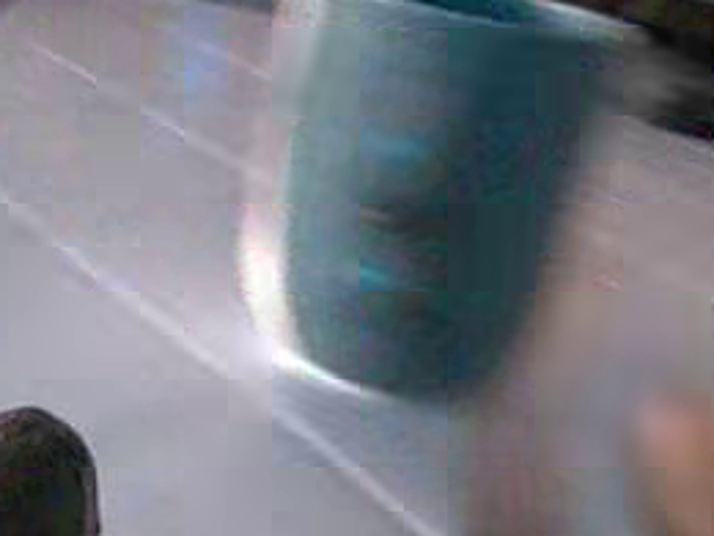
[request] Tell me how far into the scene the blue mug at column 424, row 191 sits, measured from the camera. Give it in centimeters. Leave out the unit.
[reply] 23.8
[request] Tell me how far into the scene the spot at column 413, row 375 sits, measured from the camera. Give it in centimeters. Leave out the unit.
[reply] 25.9
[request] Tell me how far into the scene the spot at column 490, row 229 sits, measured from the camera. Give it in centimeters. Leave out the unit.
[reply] 24.1
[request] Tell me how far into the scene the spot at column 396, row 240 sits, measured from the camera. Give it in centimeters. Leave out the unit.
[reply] 24.4
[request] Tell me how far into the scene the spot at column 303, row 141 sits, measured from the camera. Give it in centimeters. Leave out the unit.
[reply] 25.3
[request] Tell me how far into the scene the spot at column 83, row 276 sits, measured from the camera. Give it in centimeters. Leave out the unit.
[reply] 29.7
